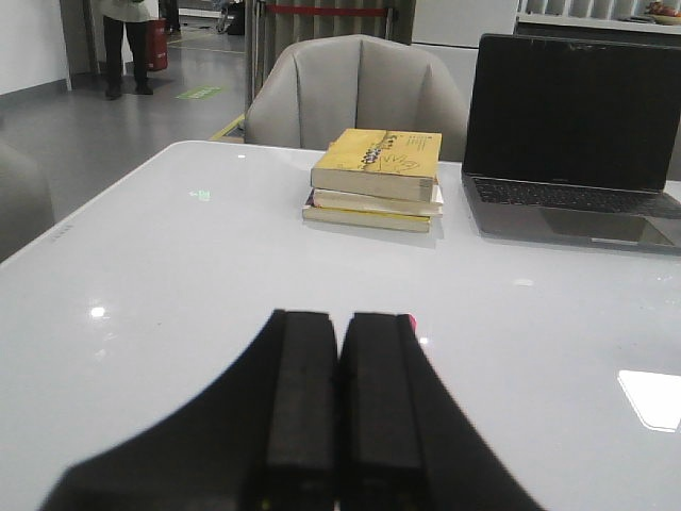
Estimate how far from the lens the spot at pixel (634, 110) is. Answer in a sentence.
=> The image puts the spot at pixel (634, 110) at a depth of 29.9 inches.
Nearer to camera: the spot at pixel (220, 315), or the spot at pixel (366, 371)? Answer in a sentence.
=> Of the spot at pixel (220, 315) and the spot at pixel (366, 371), the one in front from the camera's view is the spot at pixel (366, 371).
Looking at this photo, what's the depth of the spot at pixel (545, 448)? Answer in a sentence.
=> The spot at pixel (545, 448) is at a depth of 13.0 inches.
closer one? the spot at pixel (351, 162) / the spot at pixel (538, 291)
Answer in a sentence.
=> Depth-wise, of the spot at pixel (351, 162) and the spot at pixel (538, 291), the nearer is the spot at pixel (538, 291).
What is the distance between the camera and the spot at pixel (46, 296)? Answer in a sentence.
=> The z-distance from the camera to the spot at pixel (46, 296) is 17.7 inches.
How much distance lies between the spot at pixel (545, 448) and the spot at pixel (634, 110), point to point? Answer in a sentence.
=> The distance separating the spot at pixel (545, 448) and the spot at pixel (634, 110) is roughly 23.8 inches.
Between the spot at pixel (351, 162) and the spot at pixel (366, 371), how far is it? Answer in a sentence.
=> Taking depth into account, the spot at pixel (366, 371) and the spot at pixel (351, 162) are 22.0 inches apart.
